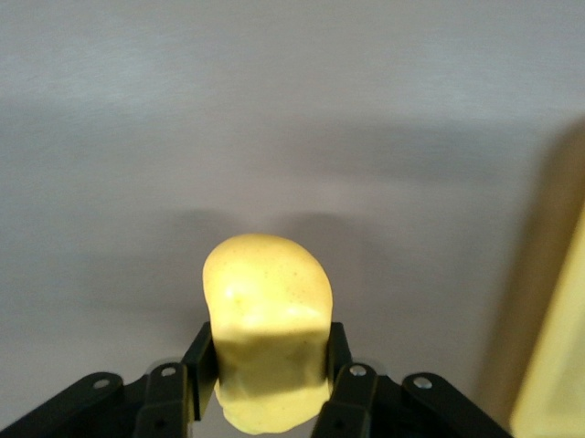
Q: Can you tell if point (179, 403) is closer to the camera than the tray located at (558, 364)? Yes or no?
A: yes
Q: Looking at this photo, what's the depth of the potato located at (267, 328) in centimeters? Tell me briefly.
A: Along the camera's viewing axis, the potato located at (267, 328) is 13.3cm out.
Q: how far past point (430, 418) is point (47, 242), depth-wise
(in centimeters) Tell me briefly.
A: Behind point (430, 418), at a greater camera distance, sits point (47, 242), by 11.2cm.
Q: i need the depth for point (126, 335)
(in centimeters) Tell me briefly.
A: The range from the camera to point (126, 335) is 22.7cm.
